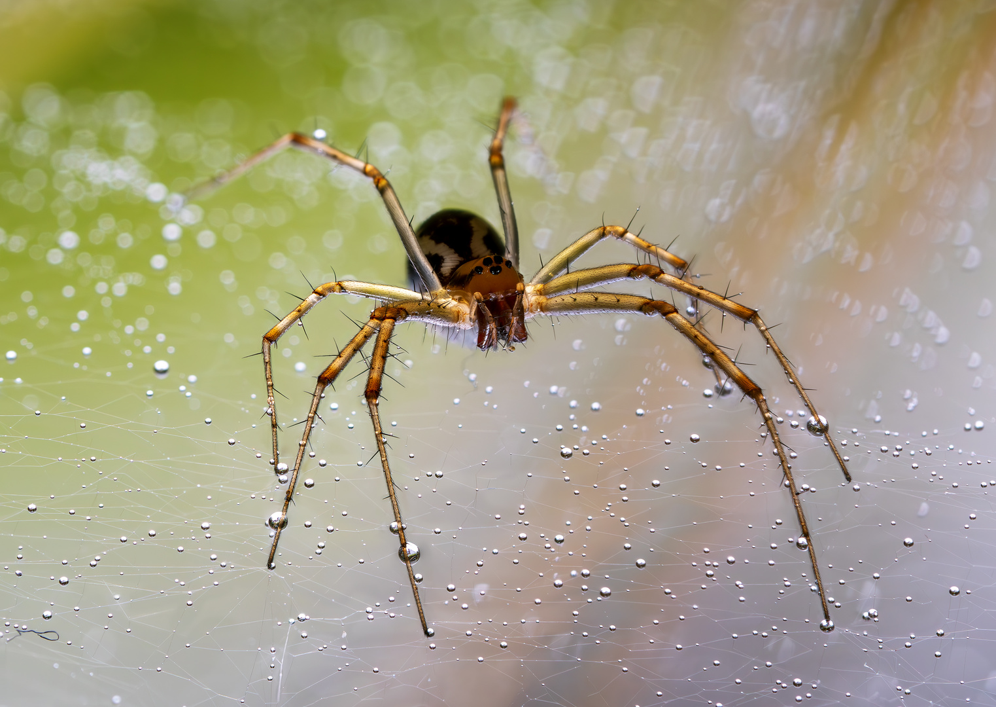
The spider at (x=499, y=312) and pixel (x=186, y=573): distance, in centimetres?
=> 1.1 cm
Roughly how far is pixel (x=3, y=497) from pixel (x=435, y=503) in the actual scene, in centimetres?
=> 1.2 cm
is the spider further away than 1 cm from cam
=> Yes
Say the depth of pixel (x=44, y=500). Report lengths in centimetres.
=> 2.6 cm
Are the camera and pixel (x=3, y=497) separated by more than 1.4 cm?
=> Yes
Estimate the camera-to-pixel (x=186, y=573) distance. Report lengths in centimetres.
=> 2.5 cm
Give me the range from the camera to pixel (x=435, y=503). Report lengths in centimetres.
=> 2.6 cm
